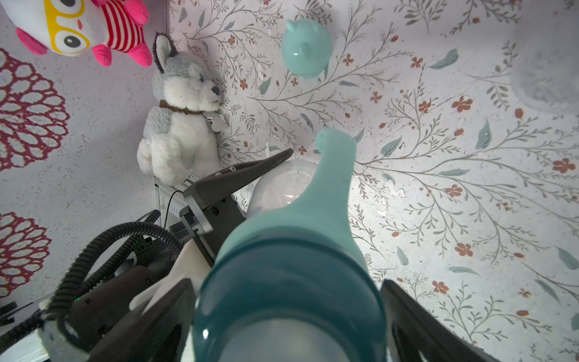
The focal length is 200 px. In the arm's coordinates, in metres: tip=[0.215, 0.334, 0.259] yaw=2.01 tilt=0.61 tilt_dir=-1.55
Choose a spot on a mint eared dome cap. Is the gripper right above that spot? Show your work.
Mint eared dome cap: pixel (306, 47)
Where the gripper would land: (378, 180)
Error right in the picture ~ -0.093 m
Error up in the picture ~ 0.164 m
Picture right, in the arm's axes = (cos(yaw), sin(yaw)) = (cos(2.01), sin(2.01)) = (-0.425, 0.905)
Picture up, in the arm's axes = (-sin(yaw), cos(yaw)) = (-0.905, -0.425)
Move = error right * picture right + error up * picture up = -0.093 * (-0.425, 0.905) + 0.164 * (-0.905, -0.425) = (-0.109, -0.154) m
Target = tip + move = (0.215, 0.334) + (-0.109, -0.154) = (0.106, 0.180) m
Distance to move = sqrt((-0.109)**2 + (-0.154)**2) = 0.189 m
Lined up (within 0.02 m)? 0.189 >= 0.02, so no
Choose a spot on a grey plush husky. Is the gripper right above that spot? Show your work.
Grey plush husky: pixel (181, 119)
Where the gripper would land: (378, 180)
Error right in the picture ~ -0.327 m
Error up in the picture ~ 0.082 m
Picture right, in the arm's axes = (cos(yaw), sin(yaw)) = (cos(2.01), sin(2.01)) = (-0.425, 0.905)
Picture up, in the arm's axes = (-sin(yaw), cos(yaw)) = (-0.905, -0.425)
Move = error right * picture right + error up * picture up = -0.327 * (-0.425, 0.905) + 0.082 * (-0.905, -0.425) = (0.065, -0.331) m
Target = tip + move = (0.215, 0.334) + (0.065, -0.331) = (0.280, 0.003) m
Distance to move = sqrt(0.065**2 + (-0.331)**2) = 0.337 m
Lined up (within 0.02 m)? 0.337 >= 0.02, so no
